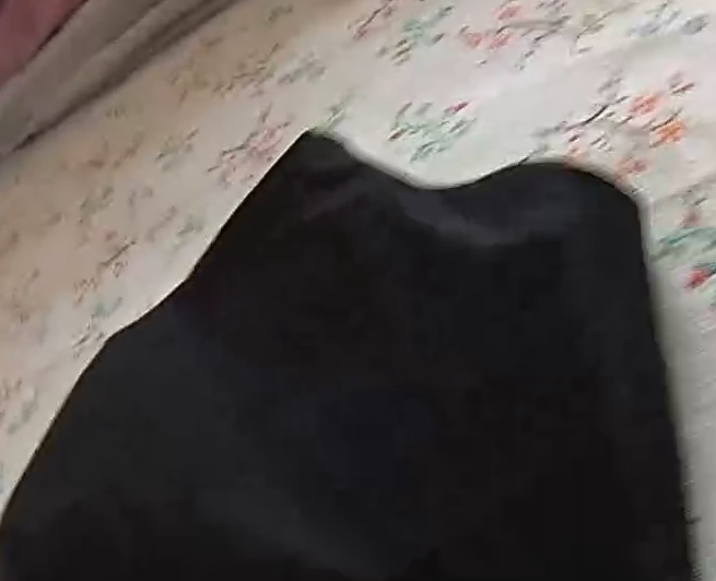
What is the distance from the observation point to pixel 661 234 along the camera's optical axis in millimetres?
201

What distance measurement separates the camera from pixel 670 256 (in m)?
0.195

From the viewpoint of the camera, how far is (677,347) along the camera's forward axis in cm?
17.7

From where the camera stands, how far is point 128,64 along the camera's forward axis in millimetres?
697

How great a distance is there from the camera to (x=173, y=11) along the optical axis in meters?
0.647

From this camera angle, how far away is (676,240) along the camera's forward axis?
0.646 ft

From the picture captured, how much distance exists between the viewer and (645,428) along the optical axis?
15.2cm

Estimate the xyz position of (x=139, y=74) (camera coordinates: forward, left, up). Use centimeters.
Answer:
(67.8, 19.2, 19.0)

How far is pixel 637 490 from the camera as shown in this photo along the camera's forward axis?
142mm

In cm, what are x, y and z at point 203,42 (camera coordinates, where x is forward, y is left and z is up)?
(60.6, 12.2, 19.3)

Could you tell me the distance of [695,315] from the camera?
0.588 feet
